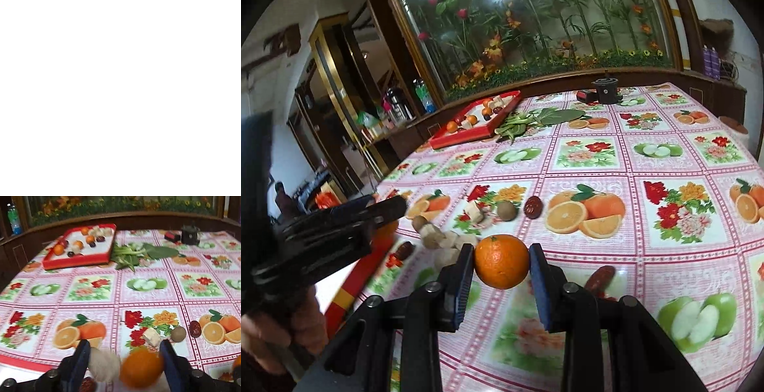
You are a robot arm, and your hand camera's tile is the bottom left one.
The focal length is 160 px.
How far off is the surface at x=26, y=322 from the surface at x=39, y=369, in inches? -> roughly 5 inches
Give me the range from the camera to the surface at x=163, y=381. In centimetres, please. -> roughly 17 centimetres
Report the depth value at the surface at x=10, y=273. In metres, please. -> roughly 1.25 metres
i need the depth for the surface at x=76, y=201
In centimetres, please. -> roughly 113 centimetres
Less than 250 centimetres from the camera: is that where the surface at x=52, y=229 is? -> yes
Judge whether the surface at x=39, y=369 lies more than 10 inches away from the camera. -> no
